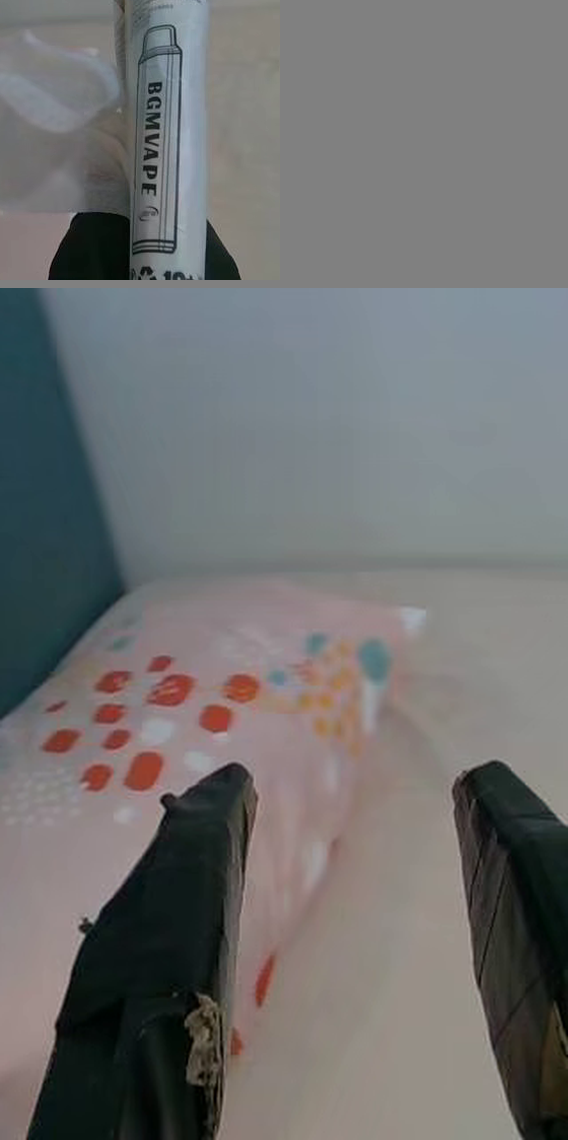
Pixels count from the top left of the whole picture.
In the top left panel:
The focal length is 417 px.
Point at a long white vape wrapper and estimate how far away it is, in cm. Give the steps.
Location: (165, 86)
Opposite edges: (132, 125), (204, 127)
Apparent size = sqrt((204 - 132)**2 + (127 - 125)**2) = 72 px
Actual size ~ 1.2 cm
Distance from the camera = focal length * actual size / apparent size = 417 * 1.2 / 72 = 6.9 cm
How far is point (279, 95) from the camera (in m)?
0.815
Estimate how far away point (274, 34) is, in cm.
98.9
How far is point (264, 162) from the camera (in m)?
0.666
